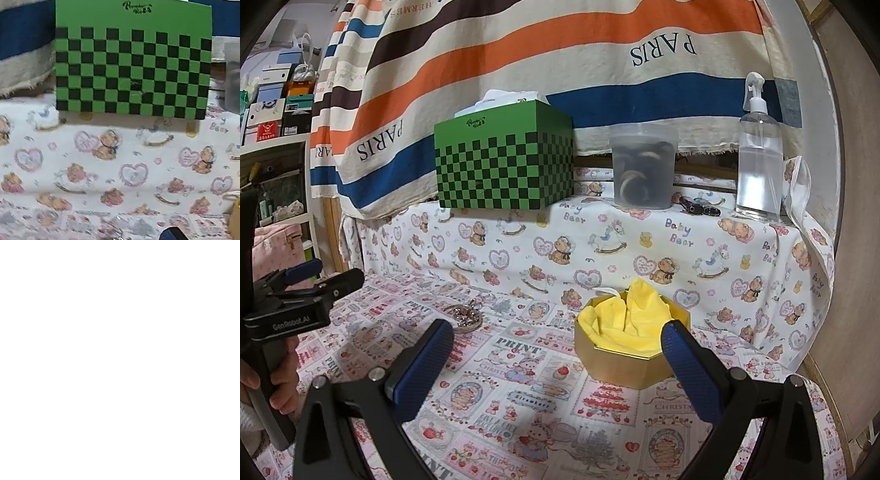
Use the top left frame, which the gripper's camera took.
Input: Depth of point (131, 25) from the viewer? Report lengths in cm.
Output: about 26.2 cm
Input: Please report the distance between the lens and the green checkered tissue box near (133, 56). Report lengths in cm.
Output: about 27.1 cm
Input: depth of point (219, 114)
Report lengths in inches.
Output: about 13.2 in
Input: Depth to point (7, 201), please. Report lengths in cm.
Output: about 31.4 cm
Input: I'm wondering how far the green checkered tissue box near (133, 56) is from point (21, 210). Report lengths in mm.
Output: about 239 mm
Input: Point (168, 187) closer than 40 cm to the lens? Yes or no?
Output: yes
